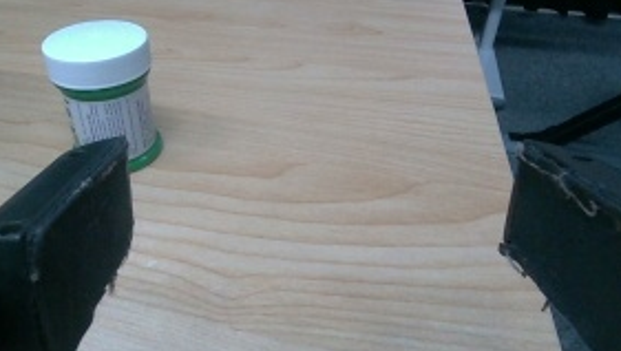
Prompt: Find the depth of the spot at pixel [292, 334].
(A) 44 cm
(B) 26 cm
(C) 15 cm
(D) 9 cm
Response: C

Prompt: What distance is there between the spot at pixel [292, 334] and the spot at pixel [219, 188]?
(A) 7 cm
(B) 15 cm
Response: A

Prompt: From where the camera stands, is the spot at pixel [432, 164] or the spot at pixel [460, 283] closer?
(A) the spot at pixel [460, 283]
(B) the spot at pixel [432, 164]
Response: A

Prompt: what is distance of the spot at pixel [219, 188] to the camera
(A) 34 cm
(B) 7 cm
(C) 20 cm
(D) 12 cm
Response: C

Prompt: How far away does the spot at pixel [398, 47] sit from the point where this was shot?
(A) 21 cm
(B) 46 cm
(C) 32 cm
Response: C

